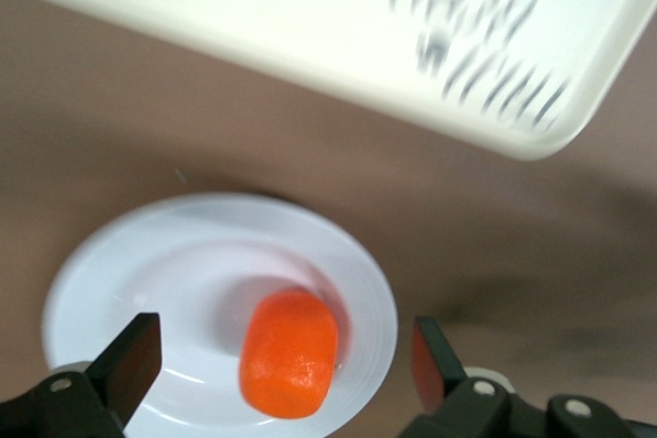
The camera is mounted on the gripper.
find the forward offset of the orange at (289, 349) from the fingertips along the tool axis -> approximately 7.2cm
